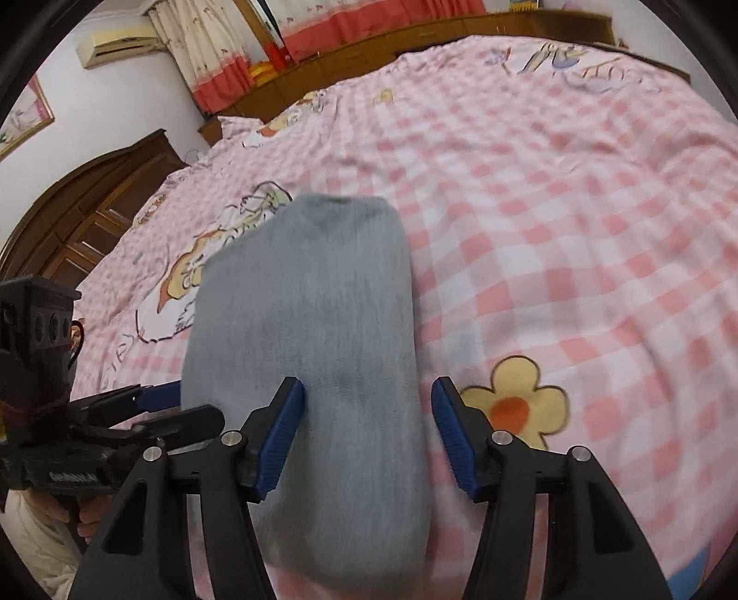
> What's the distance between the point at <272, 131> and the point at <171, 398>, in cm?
73.9
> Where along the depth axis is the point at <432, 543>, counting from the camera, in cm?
8.2
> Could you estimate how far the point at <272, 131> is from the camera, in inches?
25.1
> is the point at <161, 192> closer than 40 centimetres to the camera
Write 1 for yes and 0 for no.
0
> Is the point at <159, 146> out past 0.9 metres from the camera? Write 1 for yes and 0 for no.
1
